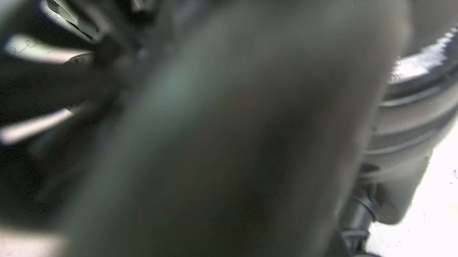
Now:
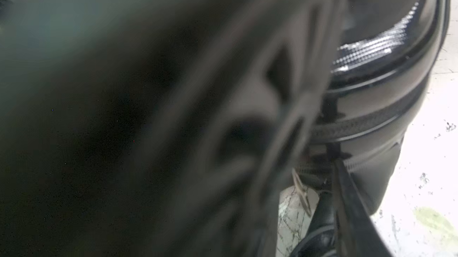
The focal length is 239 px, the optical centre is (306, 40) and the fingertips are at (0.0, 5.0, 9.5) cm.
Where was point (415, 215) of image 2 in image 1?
[445, 209]
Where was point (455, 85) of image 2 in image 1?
out of view
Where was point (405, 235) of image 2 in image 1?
[435, 228]
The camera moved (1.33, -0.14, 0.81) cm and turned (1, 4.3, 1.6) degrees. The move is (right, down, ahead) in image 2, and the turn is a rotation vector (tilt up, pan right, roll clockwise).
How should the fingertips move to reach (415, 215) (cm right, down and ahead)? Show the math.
Same point in image 1: (445, 209)
Lens distortion: small
Corrected for the turn = (445, 209) rotated by (-1, -4.3, -1.6) degrees = (428, 205)
Parallax in x = 428 - 415 = 13 px
Pixels from centre = 428 - 306 = 122 px
Depth = (focal length * move right - pixels from centre * move ahead) / parallax = (239 * 1.33 - 122 * 0.81) / 13 = (317.87 - 98.82) / 13 = 219.05 / 13 = 16.9 cm
Right of the camera ~ 7.7 cm
Down from the camera ~ 11.7 cm
From the fingertips = (right, down, depth) - fingertips = (7.7, 11.7, 16.9) - (0.0, 5.0, 9.5) = (7.7, 6.7, 7.4) cm
Between the fingers? no
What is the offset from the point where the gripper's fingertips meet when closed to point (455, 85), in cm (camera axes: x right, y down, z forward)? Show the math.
Same point in image 1: out of view, so can't triangulate
Depth ~ 24.3 cm
Right of the camera ~ 15.2 cm
Down from the camera ~ 4.3 cm
From the fingertips = (right, down, depth) - fingertips = (15.2, 4.3, 24.3) - (0.0, 5.0, 9.5) = (15.2, -0.7, 14.8) cm
Between the fingers? no
